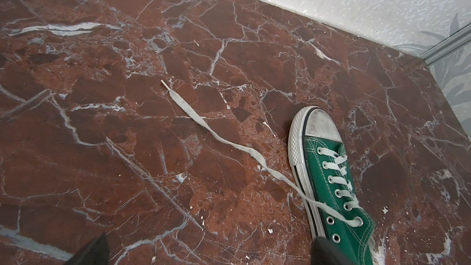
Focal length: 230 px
[request] Robot, is the green canvas sneaker near 317,155 under 48cm from your finger tips?
A: Yes B: No
[reply] A
